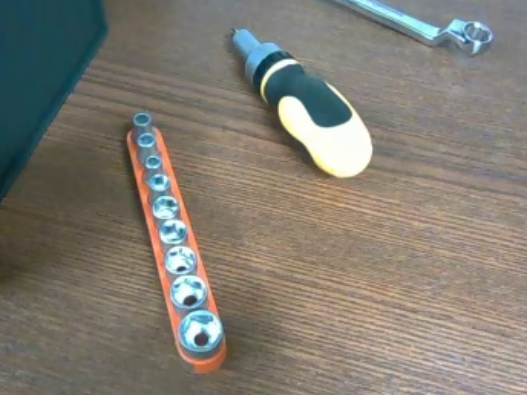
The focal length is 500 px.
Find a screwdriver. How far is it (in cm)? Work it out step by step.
Position in the image: (316, 112)
Opposite edges: (279, 117), (321, 79)
Size in pixels = √((321 - 279)² + (117 - 79)²) = 57 px
Real size ≈ 2.5 cm
Distance from the camera = focal length × real size / size in pixels = 500 × 2.5 / 57 = 21.9 cm
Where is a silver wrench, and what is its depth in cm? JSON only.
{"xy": [469, 34], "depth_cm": 28.6}
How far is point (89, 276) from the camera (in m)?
0.207
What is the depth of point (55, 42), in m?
0.242
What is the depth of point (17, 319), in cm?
19.6
